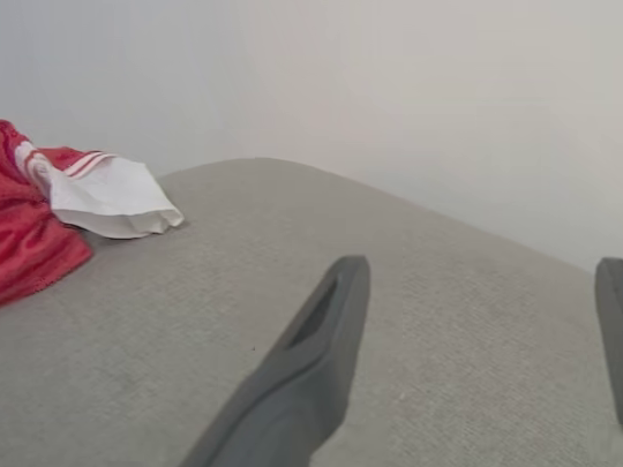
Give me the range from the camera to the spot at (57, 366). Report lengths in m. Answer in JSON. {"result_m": 0.382}
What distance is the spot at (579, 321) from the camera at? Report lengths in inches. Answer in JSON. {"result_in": 13.5}
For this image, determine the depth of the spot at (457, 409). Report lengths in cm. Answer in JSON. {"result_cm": 29.4}
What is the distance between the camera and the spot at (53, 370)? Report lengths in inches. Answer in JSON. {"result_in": 14.9}
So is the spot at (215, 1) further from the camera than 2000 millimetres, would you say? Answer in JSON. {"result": false}
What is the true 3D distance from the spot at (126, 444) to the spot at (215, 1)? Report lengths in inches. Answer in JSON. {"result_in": 24.9}
